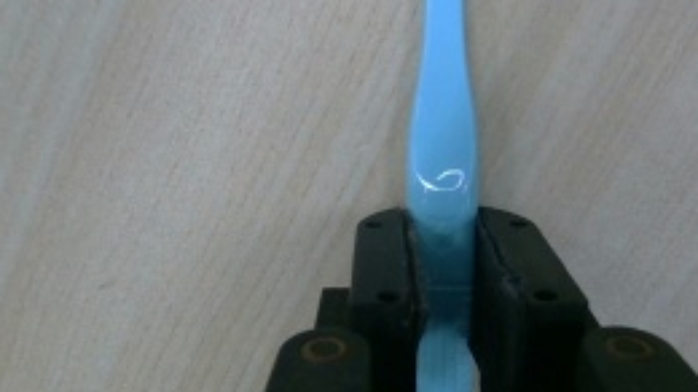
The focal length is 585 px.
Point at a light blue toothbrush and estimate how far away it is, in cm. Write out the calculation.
Pixel: (444, 148)
Edges: (409, 214), (473, 214)
Size in the image = 473 - 409 = 64 px
True size ≈ 1.0 cm
Distance = focal length × true size / size in the image = 585 × 1.0 / 64 = 9.1 cm
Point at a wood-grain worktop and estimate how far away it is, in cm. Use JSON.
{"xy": [97, 162], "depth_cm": 10.9}
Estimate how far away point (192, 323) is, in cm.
11.5
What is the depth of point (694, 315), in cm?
11.4
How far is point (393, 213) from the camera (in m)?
0.096
